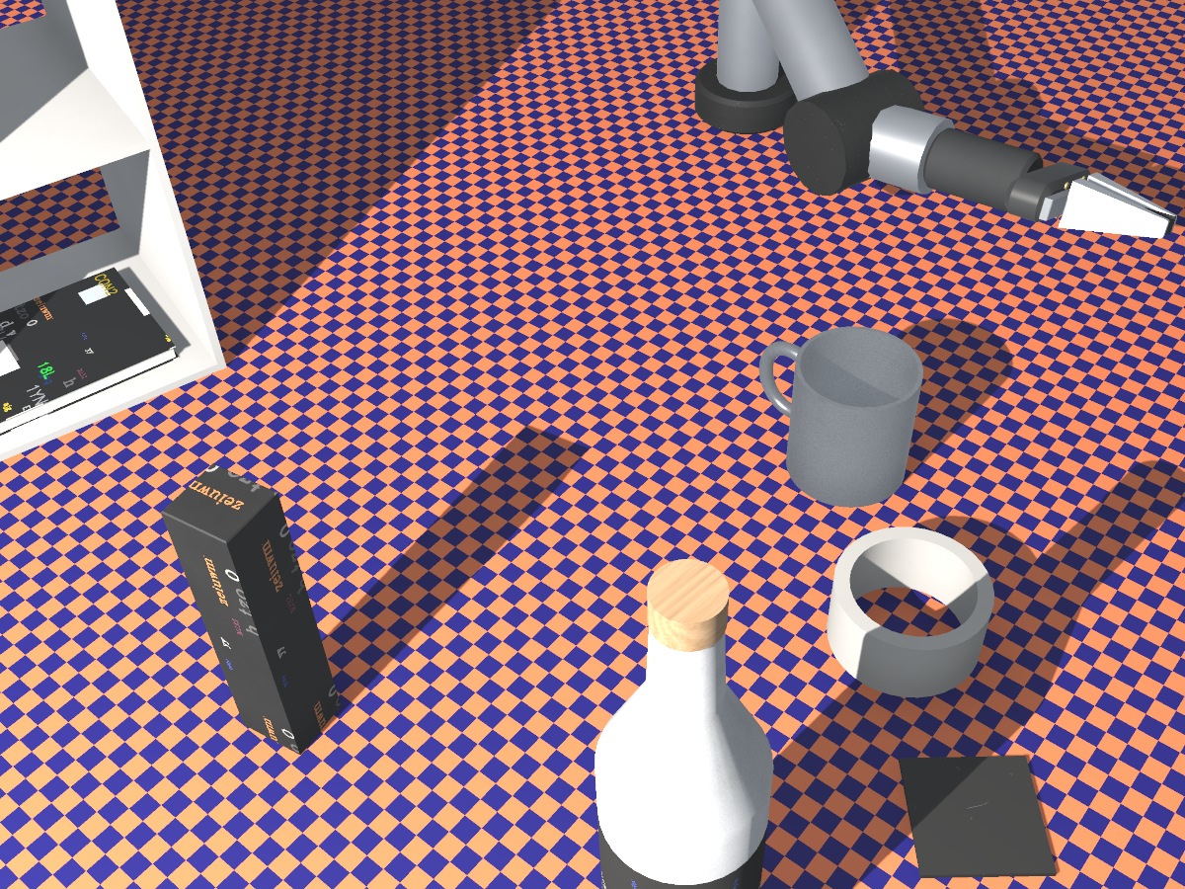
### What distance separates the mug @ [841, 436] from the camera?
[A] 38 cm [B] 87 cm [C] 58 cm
B

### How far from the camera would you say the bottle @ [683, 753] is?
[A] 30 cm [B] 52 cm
B

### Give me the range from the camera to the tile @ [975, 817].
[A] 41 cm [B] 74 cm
B

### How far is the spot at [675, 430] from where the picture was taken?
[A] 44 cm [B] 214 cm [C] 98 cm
C

